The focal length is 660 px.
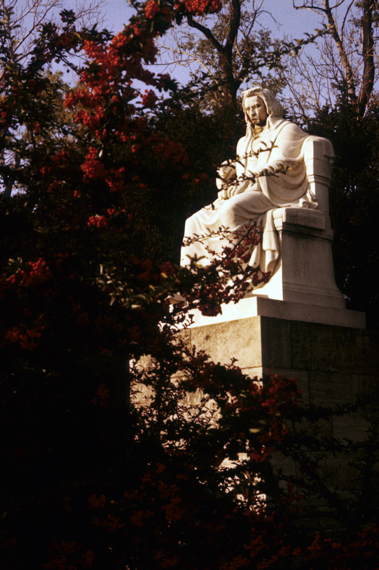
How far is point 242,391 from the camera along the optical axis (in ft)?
9.02

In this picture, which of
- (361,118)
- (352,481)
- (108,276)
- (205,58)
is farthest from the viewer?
(205,58)

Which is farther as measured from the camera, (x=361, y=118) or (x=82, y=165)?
(x=361, y=118)

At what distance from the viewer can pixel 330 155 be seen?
545 cm

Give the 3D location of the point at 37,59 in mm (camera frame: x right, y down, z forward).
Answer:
(-737, -1092, 3191)

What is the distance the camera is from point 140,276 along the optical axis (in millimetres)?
2600

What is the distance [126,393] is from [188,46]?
10703 mm

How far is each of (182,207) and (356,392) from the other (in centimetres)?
400

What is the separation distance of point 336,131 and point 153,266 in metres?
6.42

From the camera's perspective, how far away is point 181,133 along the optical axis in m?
8.45

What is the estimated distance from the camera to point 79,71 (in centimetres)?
296

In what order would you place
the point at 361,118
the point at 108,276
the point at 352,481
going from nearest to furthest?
the point at 108,276 < the point at 352,481 < the point at 361,118

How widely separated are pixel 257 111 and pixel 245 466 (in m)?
3.60

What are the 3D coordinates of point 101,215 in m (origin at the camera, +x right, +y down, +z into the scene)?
(-0.38, -0.30, 2.82)

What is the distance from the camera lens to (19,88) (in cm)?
289

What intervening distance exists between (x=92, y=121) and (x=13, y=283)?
0.74 meters

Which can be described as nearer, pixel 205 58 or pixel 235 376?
pixel 235 376

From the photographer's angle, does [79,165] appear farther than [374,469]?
No

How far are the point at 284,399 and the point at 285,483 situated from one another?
2.01 meters

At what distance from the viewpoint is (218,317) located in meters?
5.02

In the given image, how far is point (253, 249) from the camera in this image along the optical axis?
497cm

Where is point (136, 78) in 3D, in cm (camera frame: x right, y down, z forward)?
(-22, -88, 280)

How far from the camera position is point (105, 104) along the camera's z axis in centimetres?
266
